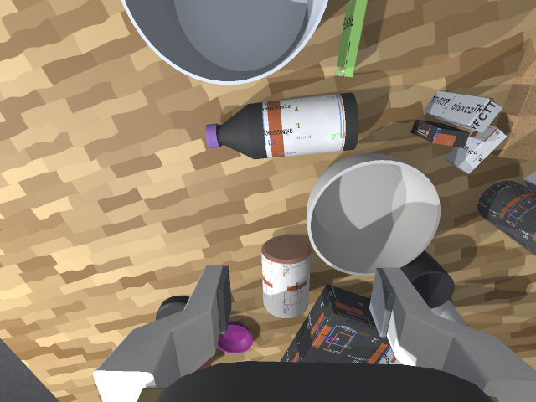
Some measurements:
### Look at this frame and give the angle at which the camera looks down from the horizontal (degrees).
66 deg.

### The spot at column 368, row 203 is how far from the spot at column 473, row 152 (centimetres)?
14.6 centimetres.

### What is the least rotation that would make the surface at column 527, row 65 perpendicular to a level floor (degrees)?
0 deg.

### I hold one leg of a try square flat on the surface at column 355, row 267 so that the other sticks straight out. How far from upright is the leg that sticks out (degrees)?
88 deg.

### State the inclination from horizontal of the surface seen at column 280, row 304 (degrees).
13 deg.

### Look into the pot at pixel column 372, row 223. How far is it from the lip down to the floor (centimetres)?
6.6 centimetres.

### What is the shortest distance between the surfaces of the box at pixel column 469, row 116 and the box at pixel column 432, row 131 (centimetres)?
0.5 centimetres.

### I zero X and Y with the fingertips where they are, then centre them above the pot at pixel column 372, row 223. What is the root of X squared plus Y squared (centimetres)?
15.5 centimetres.

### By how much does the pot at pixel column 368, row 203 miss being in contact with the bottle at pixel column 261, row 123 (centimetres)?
1.0 centimetres.

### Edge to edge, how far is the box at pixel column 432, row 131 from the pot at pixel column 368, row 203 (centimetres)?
3.3 centimetres.

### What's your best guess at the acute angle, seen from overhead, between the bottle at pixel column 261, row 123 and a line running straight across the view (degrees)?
6 deg.

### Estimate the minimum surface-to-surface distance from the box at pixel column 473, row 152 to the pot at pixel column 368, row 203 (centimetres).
4.7 centimetres.

